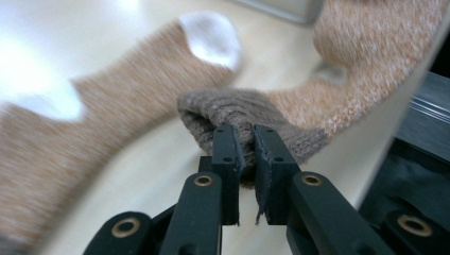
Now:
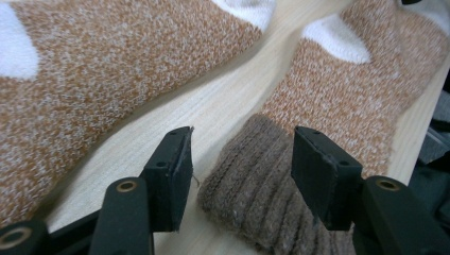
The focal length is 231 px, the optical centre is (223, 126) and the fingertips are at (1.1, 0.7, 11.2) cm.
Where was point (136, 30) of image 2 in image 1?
[140, 83]
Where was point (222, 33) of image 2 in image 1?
[199, 75]
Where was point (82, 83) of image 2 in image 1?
[105, 118]
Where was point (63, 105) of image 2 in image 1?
[94, 132]
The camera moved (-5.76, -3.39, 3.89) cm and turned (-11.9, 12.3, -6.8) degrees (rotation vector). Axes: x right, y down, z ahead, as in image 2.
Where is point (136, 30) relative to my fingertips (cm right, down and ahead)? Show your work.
Match in image 1: (140, 83)
Lens distortion: small
Without the rotation = (140, 83) rotated by (11.9, -12.3, 6.8) degrees = (80, 7)
Shift in x = 80 − 136 = -56 px
Pixels from centre = 80 − 223 = -143 px
Depth = (focal length × move right − pixels from centre × move ahead) ÷ shift = (231 × (-5.76) − (-143) × 3.89) ÷ (-56) = (-1330.56 − (-556.27)) ÷ (-56) = -774.29 ÷ (-56) = 13.8 cm
Right of the camera = (x − centre x) × depth ÷ focal length = (136 − 223) × 13.8 ÷ 231 = -5.2 cm
Down from the camera = (y − centre y) × depth ÷ focal length = (30 − 126) × 13.8 ÷ 231 = -5.7 cm
From the fingertips = (right, down, depth) − fingertips = (-5.2, -5.7, 13.8) − (1.1, 0.7, 11.2) = (-6.3, -6.4, 2.6) cm
Would closing now pinch that exact spot? no
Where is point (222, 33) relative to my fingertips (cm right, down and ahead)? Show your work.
Match in image 1: (199, 75)
Lens distortion: small
Without the rotation = (199, 75) rotated by (11.9, -12.3, 6.8) degrees = (153, 12)
Shift in x = 153 − 222 = -69 px
Pixels from centre = 153 − 223 = -70 px
Depth = (focal length × move right − pixels from centre × move ahead) ÷ shift = (231 × (-5.76) − (-70) × 3.89) ÷ (-69) = (-1330.56 − (-272.3)) ÷ (-69) = -1058.26 ÷ (-69) = 15.3 cm
Right of the camera = (x − centre x) × depth ÷ focal length = (222 − 223) × 15.3 ÷ 231 = -0.1 cm
Down from the camera = (y − centre y) × depth ÷ focal length = (33 − 126) × 15.3 ÷ 231 = -6.2 cm
From the fingertips = (right, down, depth) − fingertips = (-0.1, -6.2, 15.3) − (1.1, 0.7, 11.2) = (-1.2, -6.9, 4.1) cm
Would closing now pinch that exact spot? no
